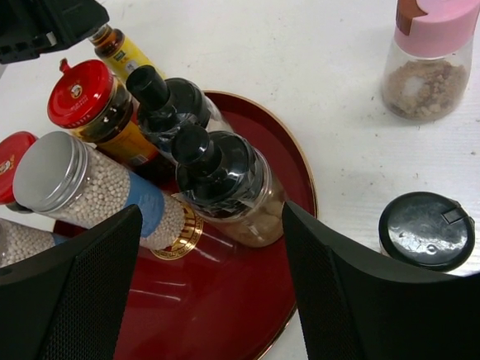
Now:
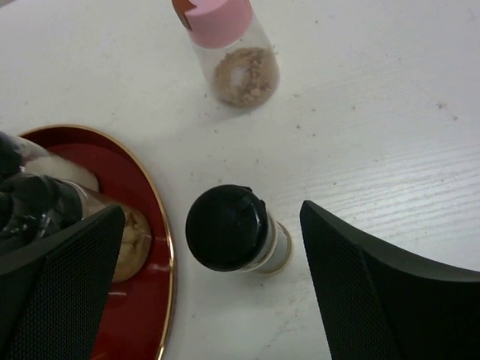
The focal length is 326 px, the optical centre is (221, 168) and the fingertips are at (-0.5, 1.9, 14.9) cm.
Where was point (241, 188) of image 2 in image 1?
[450, 200]
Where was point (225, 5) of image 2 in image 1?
[459, 18]
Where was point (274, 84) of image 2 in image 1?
[456, 104]
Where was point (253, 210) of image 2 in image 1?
[462, 225]
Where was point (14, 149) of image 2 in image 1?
[208, 107]
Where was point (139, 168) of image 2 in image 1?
[298, 152]
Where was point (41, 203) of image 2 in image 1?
[240, 163]
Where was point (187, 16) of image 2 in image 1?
[413, 22]
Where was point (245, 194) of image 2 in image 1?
[455, 207]
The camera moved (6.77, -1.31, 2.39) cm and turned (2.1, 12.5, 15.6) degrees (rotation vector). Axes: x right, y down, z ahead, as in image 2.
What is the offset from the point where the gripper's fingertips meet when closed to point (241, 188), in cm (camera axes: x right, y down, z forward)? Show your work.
Match in image 1: (450, 200)
Lens distortion: small
With the camera's turn undone = (450, 200) rotated by (-2.1, -12.5, -15.6) degrees = (359, 161)
Disparity in x = 359 - 241 = 118 px
Pixels from centre = 359 - 221 = 138 px
Depth = (focal length * move right - pixels from centre * move ahead) / disparity = (326 * 6.77 - 138 * 2.39) / 118 = (2207.02 - 329.82) / 118 = 1877.2 / 118 = 15.9 cm
Right of the camera = (x - centre x) * depth / focal length = (241 - 221) * 15.9 / 326 = 1.0 cm
Down from the camera = (y - centre y) * depth / focal length = (188 - 168) * 15.9 / 326 = 1.0 cm
From the fingertips = (right, down, depth) - fingertips = (1.0, 1.0, 15.9) - (-0.5, 1.9, 14.9) = (1.5, -0.9, 1.0) cm
Would closing now pinch that exact spot? maybe
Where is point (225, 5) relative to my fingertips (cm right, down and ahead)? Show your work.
Match in image 1: (459, 18)
Lens distortion: small
With the camera's turn undone = (459, 18) rotated by (-2.1, -12.5, -15.6) degrees = (322, 5)
Disparity in x = 322 - 225 = 97 px
Pixels from centre = 322 - 221 = 101 px
Depth = (focal length * move right - pixels from centre * move ahead) / disparity = (326 * 6.77 - 101 * 2.39) / 97 = (2207.02 - 241.39) / 97 = 1965.63 / 97 = 20.3 cm
Right of the camera = (x - centre x) * depth / focal length = (225 - 221) * 20.3 / 326 = 0.2 cm
Down from the camera = (y - centre y) * depth / focal length = (5 - 168) * 20.3 / 326 = -10.2 cm
From the fingertips = (right, down, depth) - fingertips = (0.2, -10.2, 20.3) - (-0.5, 1.9, 14.9) = (0.7, -12.1, 5.4) cm
Would closing now pinch that exact spot? no
